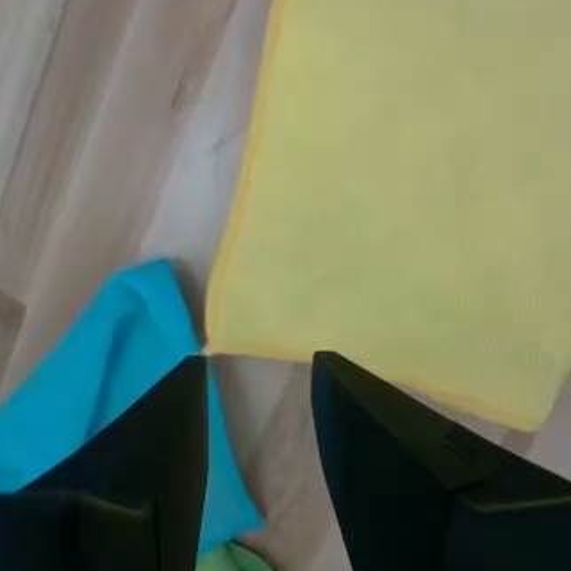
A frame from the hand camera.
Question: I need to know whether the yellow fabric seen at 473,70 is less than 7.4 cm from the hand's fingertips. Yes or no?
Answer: No

